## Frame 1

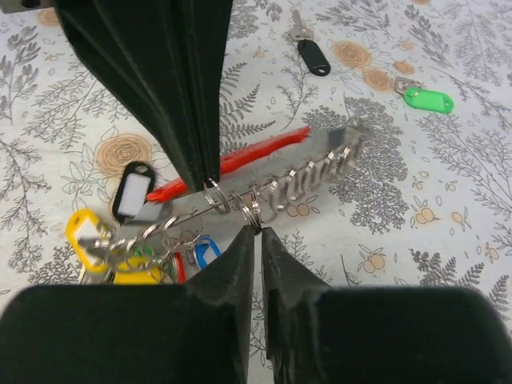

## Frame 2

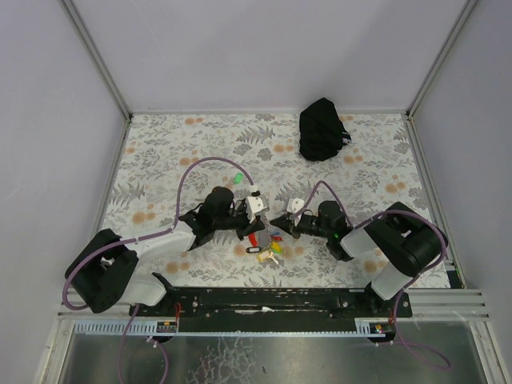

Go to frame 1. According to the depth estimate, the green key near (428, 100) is 0.29 metres from the camera.
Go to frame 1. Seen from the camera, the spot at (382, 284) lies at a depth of 0.20 metres.
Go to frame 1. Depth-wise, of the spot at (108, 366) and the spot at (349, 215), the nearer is the spot at (108, 366).
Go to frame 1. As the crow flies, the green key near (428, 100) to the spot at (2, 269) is 0.35 metres.
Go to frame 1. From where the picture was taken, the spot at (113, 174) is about 0.22 metres away.
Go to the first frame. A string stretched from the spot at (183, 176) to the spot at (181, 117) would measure 0.03 metres.
